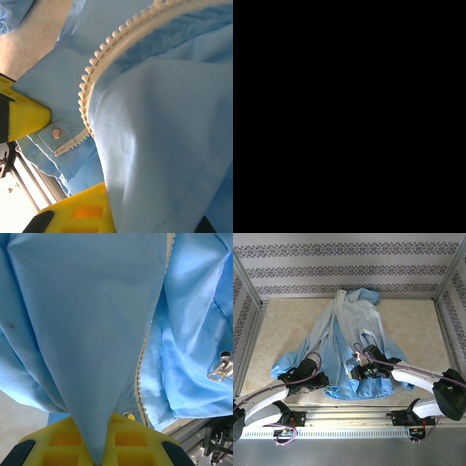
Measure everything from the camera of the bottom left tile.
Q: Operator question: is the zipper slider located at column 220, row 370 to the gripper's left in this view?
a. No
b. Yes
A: a.
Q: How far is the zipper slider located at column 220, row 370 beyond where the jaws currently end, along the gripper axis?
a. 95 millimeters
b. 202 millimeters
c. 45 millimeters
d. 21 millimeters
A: c.
